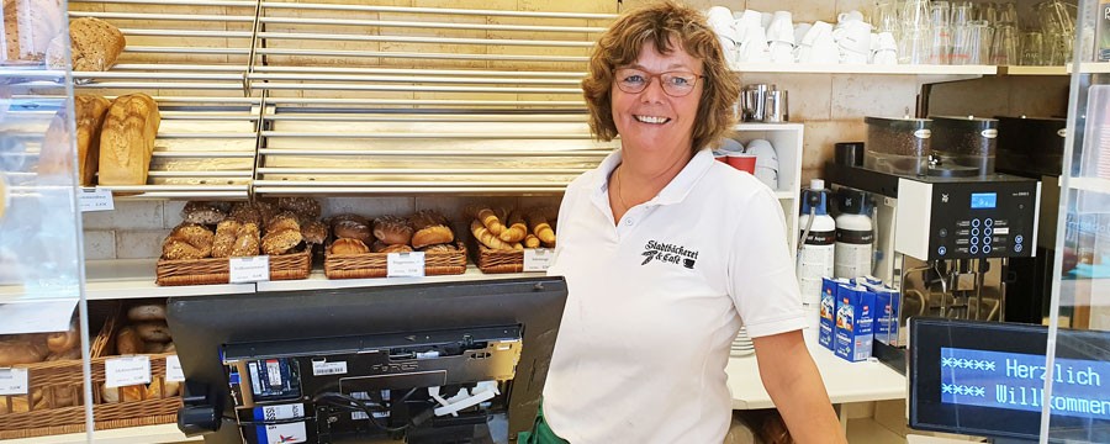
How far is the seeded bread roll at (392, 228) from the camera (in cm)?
276.2
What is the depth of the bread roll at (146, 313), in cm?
280.7
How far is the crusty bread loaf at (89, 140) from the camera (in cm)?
255.1
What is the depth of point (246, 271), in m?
2.584
